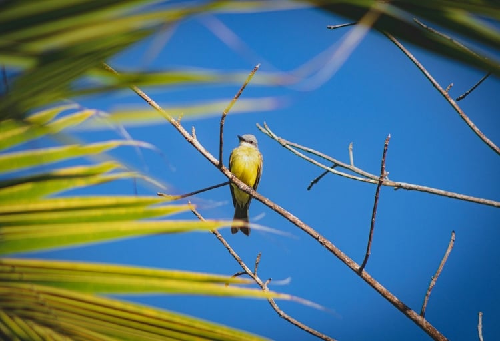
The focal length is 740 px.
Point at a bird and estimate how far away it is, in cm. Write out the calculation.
Pixel: (247, 174)
Endpoints: (240, 229), (248, 134)
Apparent size = √((248 - 240)² + (229 - 134)²) = 95 px
Physical size ≈ 18.5 cm
Distance from the camera = focal length · physical size / apparent size = 740 · 18.5 / 95 = 144.1 cm
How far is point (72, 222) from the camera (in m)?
0.613
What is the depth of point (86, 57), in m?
0.580
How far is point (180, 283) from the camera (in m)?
0.603
